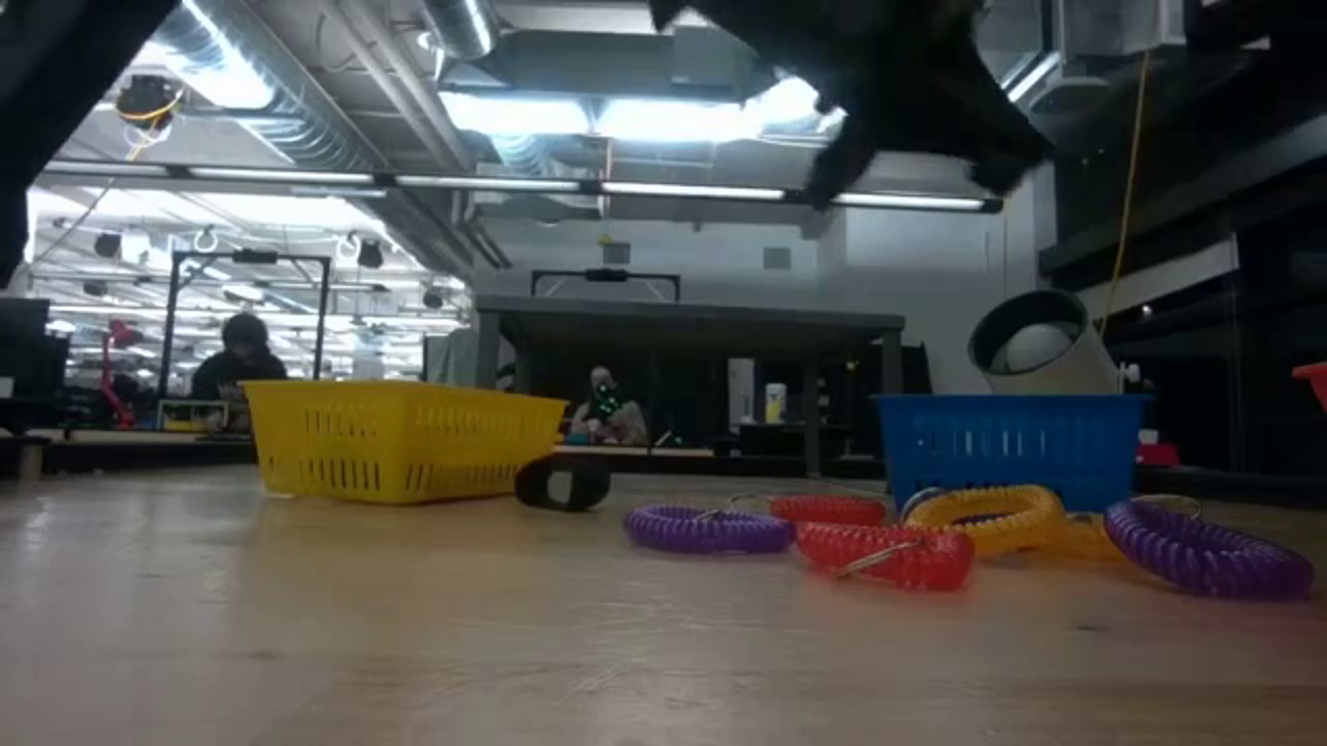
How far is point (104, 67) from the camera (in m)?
0.39
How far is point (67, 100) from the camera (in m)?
0.38
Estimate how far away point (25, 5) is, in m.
0.36
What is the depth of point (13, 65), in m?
0.36
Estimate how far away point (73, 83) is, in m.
0.38
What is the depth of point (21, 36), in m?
0.36
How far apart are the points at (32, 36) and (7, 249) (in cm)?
11.9
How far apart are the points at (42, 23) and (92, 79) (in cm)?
3.3
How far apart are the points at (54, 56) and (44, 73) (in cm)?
1.1
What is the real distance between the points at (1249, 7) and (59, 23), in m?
0.62
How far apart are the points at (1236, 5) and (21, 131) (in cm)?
65.3
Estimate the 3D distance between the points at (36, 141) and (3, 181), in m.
0.03
